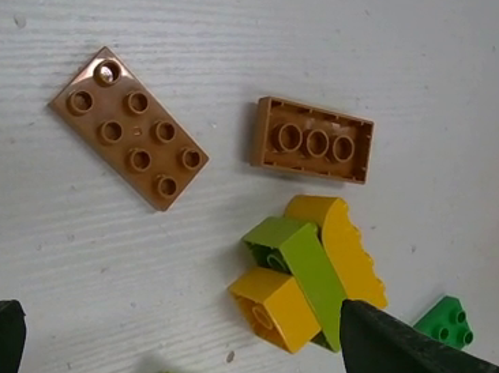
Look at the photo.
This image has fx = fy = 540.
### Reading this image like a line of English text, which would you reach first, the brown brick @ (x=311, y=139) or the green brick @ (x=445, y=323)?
the brown brick

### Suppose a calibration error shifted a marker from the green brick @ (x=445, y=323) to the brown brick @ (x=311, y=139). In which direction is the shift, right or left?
left

